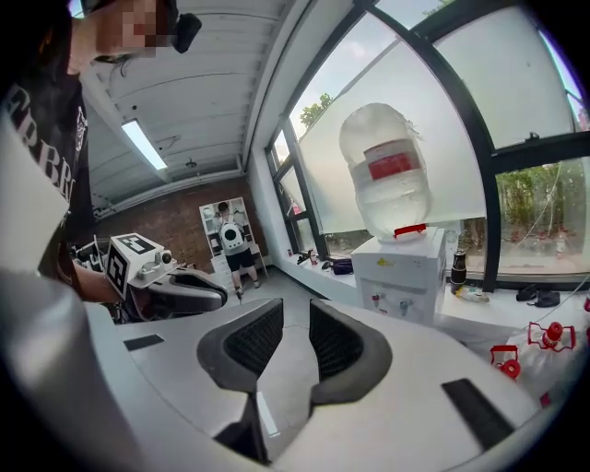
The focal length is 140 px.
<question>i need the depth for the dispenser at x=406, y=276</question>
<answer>About 345 millimetres</answer>
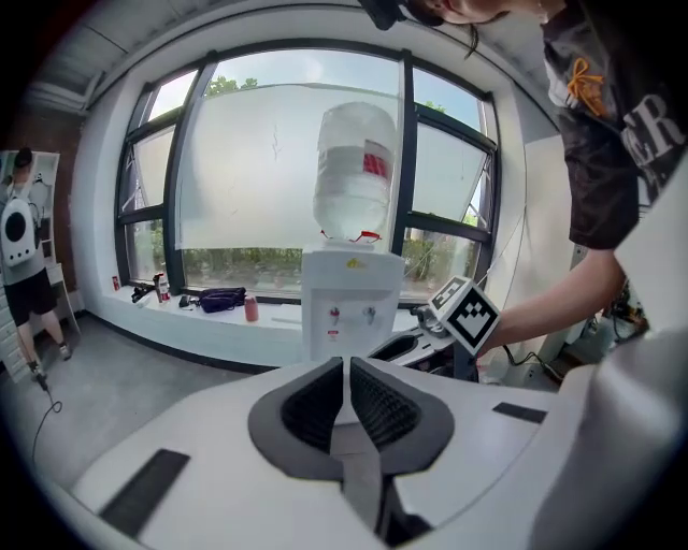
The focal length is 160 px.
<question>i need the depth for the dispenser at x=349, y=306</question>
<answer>About 479 millimetres</answer>
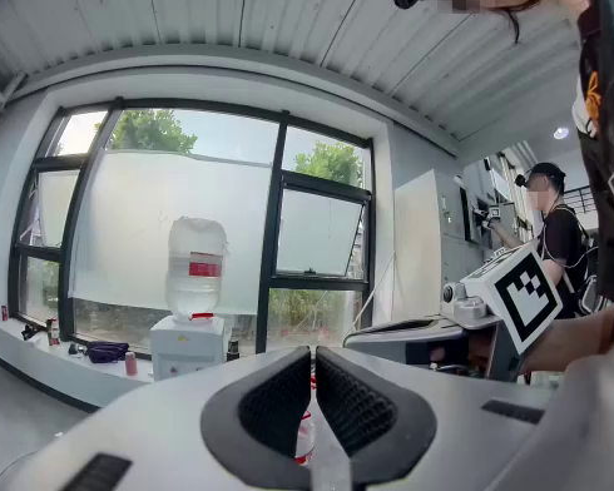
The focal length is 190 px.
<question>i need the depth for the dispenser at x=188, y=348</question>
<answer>About 645 millimetres</answer>
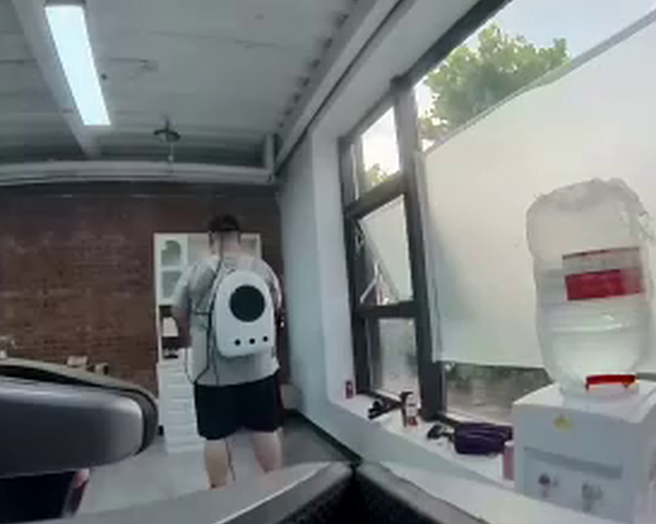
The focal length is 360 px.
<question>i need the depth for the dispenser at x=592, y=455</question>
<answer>About 570 millimetres</answer>
